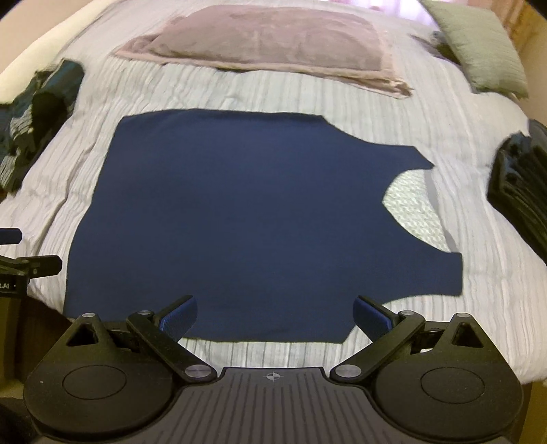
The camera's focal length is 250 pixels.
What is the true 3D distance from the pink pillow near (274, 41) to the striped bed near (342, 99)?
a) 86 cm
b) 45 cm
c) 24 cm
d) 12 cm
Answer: c)
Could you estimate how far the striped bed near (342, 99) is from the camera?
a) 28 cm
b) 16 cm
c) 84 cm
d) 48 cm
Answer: d)
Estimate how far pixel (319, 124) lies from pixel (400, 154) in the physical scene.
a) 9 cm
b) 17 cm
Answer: b)
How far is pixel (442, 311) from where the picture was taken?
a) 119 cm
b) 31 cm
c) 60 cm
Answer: b)
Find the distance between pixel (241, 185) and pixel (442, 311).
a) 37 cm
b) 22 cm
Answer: a)
